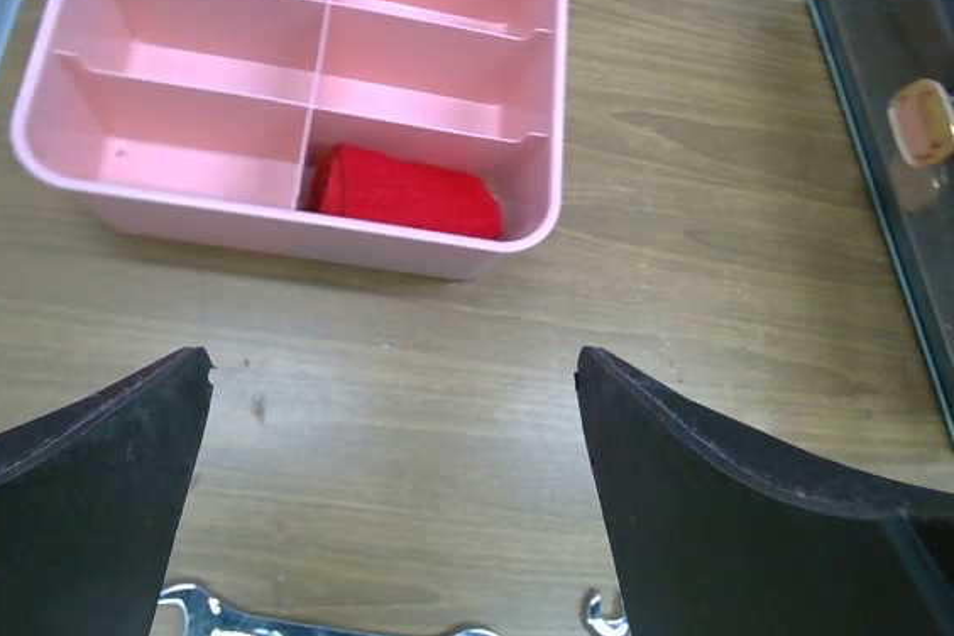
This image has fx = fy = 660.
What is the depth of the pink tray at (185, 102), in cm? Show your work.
Actual size ≈ 23.8 cm
Opposite edges: (31, 57), (564, 74)
Size in pixels = √((564 - 31)² + (74 - 57)²) = 533 px
Depth = focal length · actual size / size in pixels = 660 · 23.8 / 533 = 29.5 cm
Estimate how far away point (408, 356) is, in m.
0.358
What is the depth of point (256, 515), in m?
0.324
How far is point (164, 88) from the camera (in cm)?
30.9
